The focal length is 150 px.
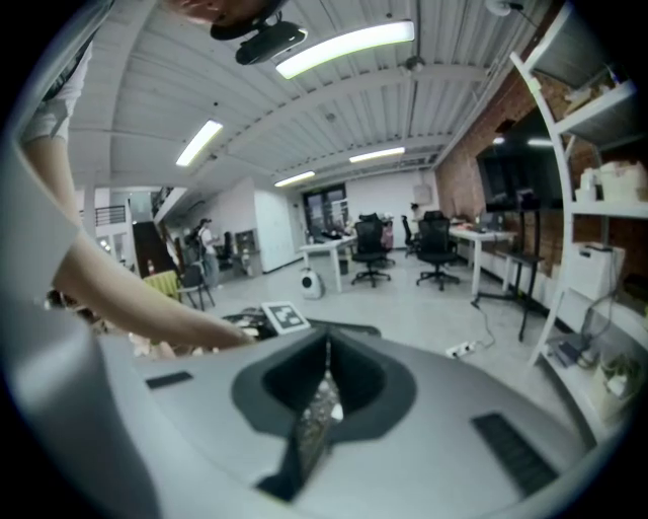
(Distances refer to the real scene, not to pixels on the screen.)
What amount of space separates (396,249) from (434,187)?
2.32 m

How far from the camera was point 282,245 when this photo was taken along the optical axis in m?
4.69

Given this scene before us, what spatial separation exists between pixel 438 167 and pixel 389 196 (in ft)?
5.50

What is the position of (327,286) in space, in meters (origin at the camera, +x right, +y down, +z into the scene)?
(-0.015, 0.534, 2.584)

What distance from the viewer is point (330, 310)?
5.860 feet

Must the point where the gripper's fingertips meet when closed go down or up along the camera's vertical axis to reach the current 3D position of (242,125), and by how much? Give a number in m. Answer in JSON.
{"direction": "up", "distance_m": 2.108}

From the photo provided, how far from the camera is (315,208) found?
5.27 m

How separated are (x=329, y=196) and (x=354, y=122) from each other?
2.87 metres

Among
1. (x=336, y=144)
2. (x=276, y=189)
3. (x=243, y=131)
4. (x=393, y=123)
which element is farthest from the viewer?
(x=276, y=189)

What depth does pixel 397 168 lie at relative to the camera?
3.85 meters

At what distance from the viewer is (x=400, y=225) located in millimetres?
4456

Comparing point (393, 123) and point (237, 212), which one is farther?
point (237, 212)

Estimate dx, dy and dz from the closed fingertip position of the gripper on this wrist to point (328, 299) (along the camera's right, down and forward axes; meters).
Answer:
(0.009, 0.570, 1.987)

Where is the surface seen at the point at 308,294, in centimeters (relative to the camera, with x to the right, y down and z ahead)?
(-28.9, 55.9, 212.3)

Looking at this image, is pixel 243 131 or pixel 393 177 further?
pixel 393 177

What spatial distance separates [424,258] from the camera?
75.77 inches

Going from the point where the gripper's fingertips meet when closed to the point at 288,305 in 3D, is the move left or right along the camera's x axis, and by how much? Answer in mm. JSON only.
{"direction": "left", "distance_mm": 62}

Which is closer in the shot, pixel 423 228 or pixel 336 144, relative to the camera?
pixel 423 228

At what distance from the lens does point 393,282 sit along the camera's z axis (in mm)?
2330

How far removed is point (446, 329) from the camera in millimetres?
1069

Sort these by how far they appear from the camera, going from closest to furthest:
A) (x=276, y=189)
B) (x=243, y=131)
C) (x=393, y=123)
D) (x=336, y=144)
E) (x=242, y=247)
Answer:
1. (x=243, y=131)
2. (x=393, y=123)
3. (x=336, y=144)
4. (x=242, y=247)
5. (x=276, y=189)

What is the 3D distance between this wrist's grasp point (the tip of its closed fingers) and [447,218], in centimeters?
269.0

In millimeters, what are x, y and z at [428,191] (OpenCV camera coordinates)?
(2995, -1925, 3844)

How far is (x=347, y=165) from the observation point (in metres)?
3.91

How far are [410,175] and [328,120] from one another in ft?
10.43

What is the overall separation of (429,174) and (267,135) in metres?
4.43

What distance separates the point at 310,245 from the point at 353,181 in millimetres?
3398
